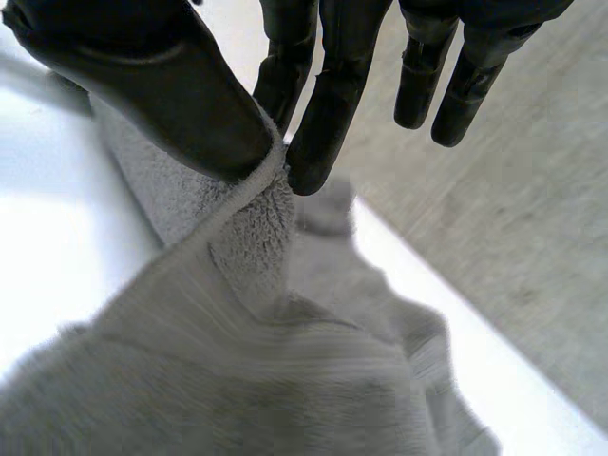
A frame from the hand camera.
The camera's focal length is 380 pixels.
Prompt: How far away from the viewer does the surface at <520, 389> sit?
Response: about 48.3 centimetres

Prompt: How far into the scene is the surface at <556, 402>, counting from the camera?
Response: about 50.6 centimetres

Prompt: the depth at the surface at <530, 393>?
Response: about 48.7 centimetres

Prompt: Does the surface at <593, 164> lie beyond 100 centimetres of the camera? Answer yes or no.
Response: no

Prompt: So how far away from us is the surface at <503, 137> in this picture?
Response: about 62.0 centimetres

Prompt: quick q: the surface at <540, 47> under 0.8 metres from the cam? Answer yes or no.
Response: yes

